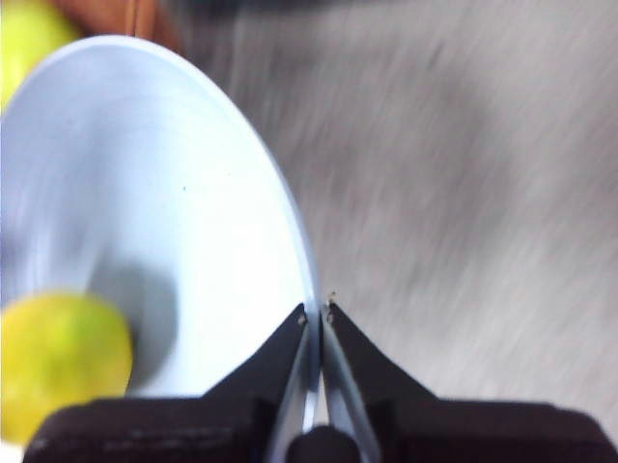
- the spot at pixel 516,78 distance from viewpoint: 21.5 centimeters
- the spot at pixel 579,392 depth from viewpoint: 19.9 centimeters
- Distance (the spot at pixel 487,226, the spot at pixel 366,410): 16.8 centimeters
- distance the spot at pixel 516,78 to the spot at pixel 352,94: 8.7 centimeters
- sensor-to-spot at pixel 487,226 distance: 21.9 centimeters
